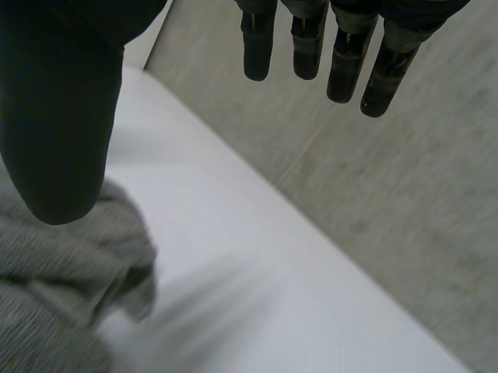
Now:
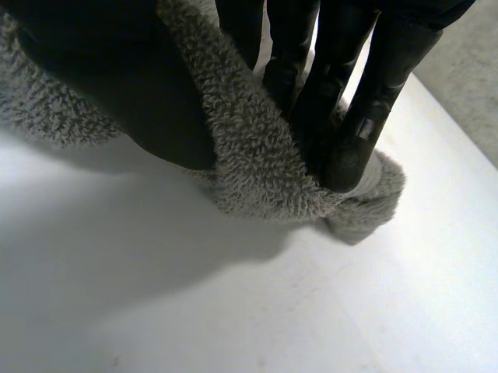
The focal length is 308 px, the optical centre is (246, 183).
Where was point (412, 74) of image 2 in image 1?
[295, 208]
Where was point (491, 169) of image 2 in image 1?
[366, 282]
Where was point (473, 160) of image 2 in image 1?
[350, 279]
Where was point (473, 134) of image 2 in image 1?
[348, 252]
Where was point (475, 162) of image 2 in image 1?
[351, 280]
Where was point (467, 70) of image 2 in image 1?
[331, 205]
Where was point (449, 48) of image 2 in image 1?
[315, 189]
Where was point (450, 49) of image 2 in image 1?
[316, 190]
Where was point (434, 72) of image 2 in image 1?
[310, 206]
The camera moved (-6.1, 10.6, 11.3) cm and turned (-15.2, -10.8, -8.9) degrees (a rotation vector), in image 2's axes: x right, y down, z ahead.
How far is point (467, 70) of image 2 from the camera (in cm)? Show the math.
Match in image 1: (331, 205)
Lens distortion: small
Without the rotation = (331, 205) rotated by (15.2, 10.8, 8.9) degrees = (401, 140)
Parallax in y = 140 - 70 = 70 px
Pixels from centre = 140 - 183 = -43 px
Depth = (focal length × move down - pixels from centre × move ahead) / parallax = (308 × 10.6 - (-43) × 11.3) / 70 = (3264.8 - (-485.9)) / 70 = 3750.7 / 70 = 53.6 cm
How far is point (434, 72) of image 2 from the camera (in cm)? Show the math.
Match in image 1: (310, 206)
Lens distortion: small
Without the rotation = (310, 206) rotated by (15.2, 10.8, 8.9) degrees = (377, 138)
Parallax in y = 138 - 72 = 66 px
Pixels from centre = 138 - 183 = -45 px
Depth = (focal length × move down - pixels from centre × move ahead) / parallax = (308 × 10.6 - (-45) × 11.3) / 66 = (3264.8 - (-508.5)) / 66 = 3773.3 / 66 = 57.2 cm
